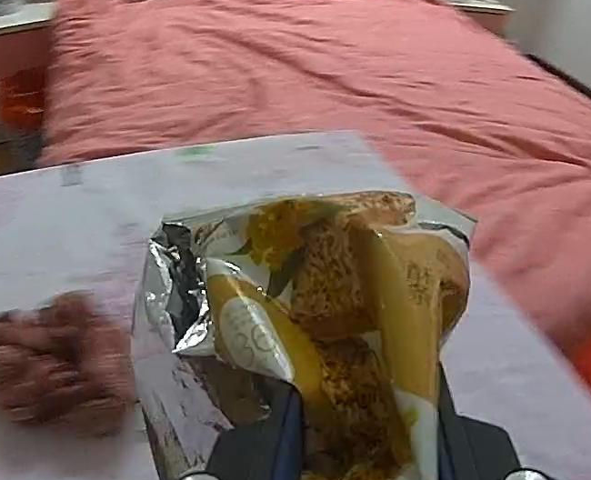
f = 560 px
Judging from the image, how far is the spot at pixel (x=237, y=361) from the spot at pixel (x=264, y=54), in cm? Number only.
145.3
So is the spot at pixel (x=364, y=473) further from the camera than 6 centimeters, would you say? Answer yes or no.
Yes.
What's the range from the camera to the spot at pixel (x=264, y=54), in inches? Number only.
57.6
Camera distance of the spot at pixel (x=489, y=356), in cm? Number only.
32.8
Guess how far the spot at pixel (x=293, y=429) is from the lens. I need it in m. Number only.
0.093
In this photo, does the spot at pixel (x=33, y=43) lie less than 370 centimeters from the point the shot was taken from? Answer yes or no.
Yes.
